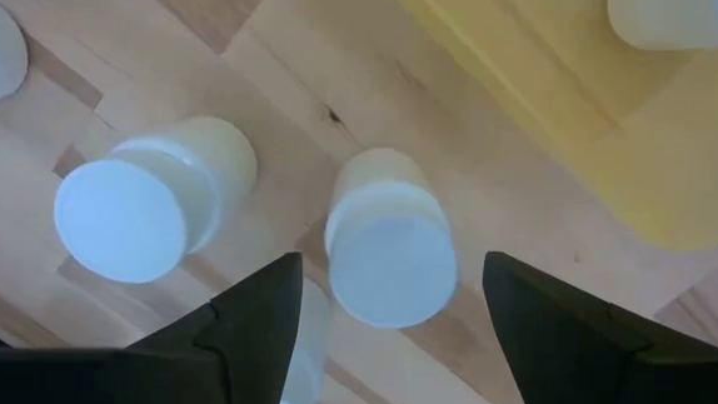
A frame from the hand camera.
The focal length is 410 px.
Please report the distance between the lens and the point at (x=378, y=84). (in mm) I'd estimate 160 millimeters.
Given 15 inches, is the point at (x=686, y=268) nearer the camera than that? yep
